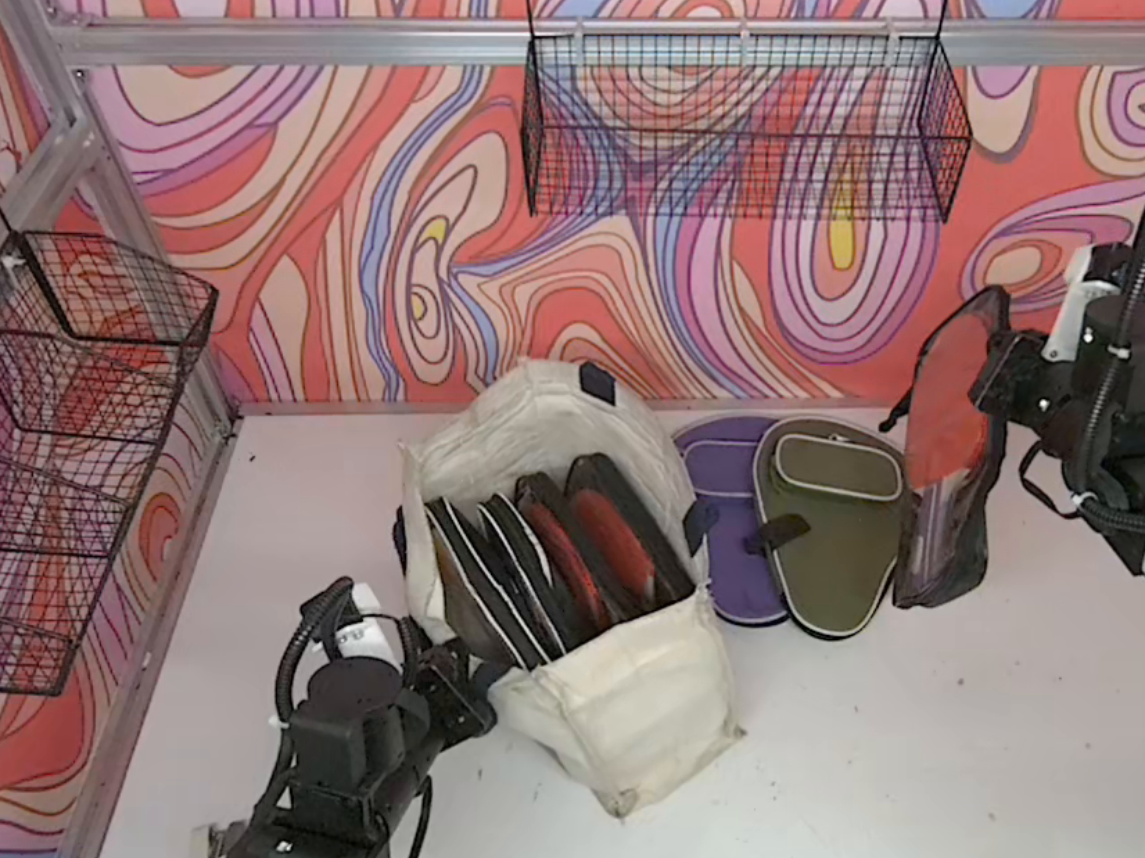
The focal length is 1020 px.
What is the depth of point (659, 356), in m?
1.22
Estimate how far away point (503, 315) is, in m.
1.17
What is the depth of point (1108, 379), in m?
0.63
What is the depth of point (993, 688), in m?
0.99
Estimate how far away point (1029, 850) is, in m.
0.91
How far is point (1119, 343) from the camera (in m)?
0.63
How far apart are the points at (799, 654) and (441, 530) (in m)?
0.38
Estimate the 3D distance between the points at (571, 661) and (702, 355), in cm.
57.3
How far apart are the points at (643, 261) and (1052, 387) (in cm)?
52.7
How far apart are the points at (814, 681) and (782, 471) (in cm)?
23.0
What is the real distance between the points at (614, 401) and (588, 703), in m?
0.28
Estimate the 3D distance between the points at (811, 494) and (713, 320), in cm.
24.2
